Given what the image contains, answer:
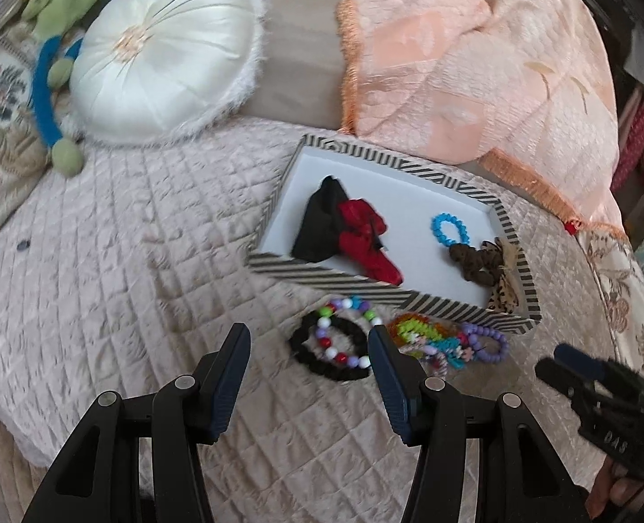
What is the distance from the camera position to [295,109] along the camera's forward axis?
48.9 cm

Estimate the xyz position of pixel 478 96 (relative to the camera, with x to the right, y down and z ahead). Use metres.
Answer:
(0.288, -0.300, 0.375)

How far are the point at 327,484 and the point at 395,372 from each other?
14.4 centimetres

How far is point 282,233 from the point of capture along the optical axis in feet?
0.936

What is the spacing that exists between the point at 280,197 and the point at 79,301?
0.812ft

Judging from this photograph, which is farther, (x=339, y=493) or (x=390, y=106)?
(x=390, y=106)

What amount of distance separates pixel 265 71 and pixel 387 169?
0.309 metres

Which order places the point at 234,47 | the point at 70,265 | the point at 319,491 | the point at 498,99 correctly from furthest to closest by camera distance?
the point at 498,99
the point at 234,47
the point at 70,265
the point at 319,491

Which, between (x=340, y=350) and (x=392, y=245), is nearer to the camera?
(x=340, y=350)

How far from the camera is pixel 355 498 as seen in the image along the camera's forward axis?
0.486ft

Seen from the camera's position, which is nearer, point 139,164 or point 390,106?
point 139,164

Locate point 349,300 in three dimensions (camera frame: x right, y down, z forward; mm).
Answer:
(25, 35, 244)

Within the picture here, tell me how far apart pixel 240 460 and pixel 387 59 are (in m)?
0.540

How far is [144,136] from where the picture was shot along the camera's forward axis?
13.16 inches

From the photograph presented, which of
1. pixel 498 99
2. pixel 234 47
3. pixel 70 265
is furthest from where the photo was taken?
pixel 498 99

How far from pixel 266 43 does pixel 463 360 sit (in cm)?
52.8

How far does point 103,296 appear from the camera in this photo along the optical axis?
0.658ft

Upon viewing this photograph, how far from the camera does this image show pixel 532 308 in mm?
258

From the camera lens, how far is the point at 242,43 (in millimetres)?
313

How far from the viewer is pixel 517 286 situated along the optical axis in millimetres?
259

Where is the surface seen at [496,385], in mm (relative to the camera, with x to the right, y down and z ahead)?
(179, 123, 218)

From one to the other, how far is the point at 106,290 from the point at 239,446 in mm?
188

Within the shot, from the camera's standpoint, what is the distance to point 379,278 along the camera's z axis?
0.810ft
